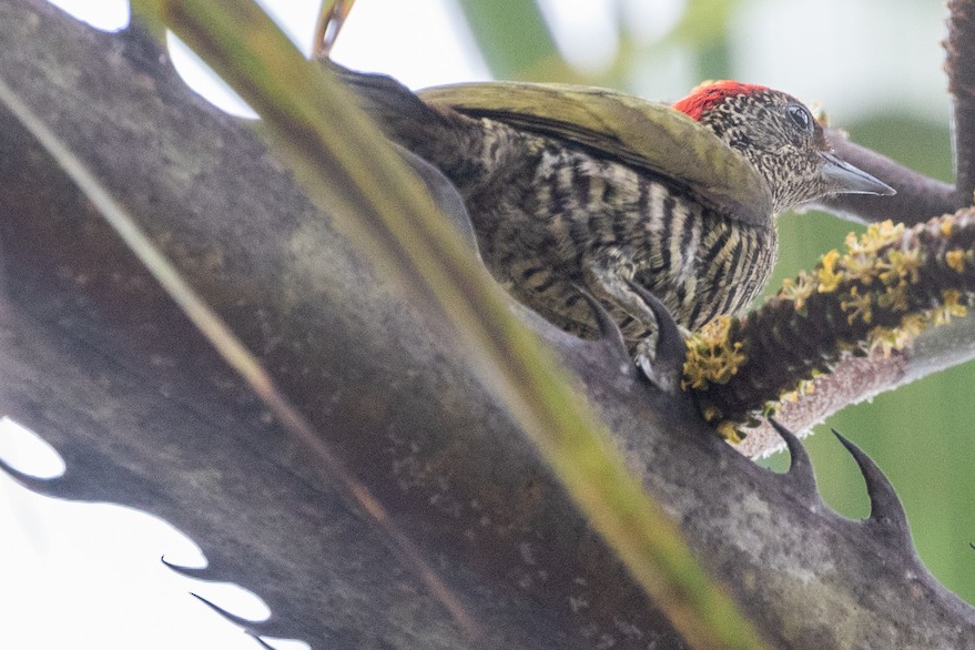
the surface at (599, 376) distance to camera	31.5 centimetres
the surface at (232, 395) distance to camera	28.8 centimetres
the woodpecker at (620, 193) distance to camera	44.8 centimetres
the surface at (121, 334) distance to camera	28.3 centimetres
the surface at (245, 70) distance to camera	22.1 centimetres
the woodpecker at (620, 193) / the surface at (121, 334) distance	18.2 centimetres
